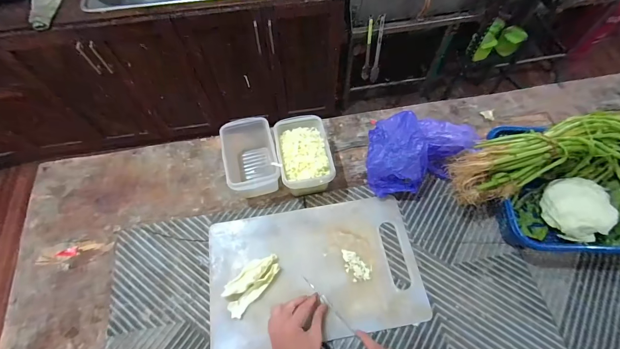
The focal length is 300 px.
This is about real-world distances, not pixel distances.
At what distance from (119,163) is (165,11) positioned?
0.798 m

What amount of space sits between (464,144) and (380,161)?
15.1 cm

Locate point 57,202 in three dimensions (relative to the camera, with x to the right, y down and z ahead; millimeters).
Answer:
(-557, 62, 665)

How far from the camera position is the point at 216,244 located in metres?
0.603

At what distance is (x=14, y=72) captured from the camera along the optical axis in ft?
4.764

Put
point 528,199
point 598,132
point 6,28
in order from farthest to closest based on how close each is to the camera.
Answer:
point 6,28, point 528,199, point 598,132

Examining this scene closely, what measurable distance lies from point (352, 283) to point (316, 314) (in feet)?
0.301

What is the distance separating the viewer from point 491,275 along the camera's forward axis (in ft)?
1.915

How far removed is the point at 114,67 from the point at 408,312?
1471 mm

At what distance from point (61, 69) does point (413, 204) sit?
1.446 metres

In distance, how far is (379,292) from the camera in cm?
56.9

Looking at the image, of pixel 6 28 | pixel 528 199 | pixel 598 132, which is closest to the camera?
pixel 598 132

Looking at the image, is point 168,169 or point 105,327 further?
point 168,169

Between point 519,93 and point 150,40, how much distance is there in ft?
4.518

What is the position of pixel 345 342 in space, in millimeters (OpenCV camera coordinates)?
(62, 300, 537)

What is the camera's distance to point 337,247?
603mm

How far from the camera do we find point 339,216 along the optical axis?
2.060 feet

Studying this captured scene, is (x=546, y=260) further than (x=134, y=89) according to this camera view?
No

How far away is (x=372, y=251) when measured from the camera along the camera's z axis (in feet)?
1.972

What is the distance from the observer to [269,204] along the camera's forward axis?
65.9cm

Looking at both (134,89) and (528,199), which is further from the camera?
(134,89)

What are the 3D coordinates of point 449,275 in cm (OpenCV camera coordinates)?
(27.0, 19.5, 58.2)

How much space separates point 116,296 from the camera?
0.579m
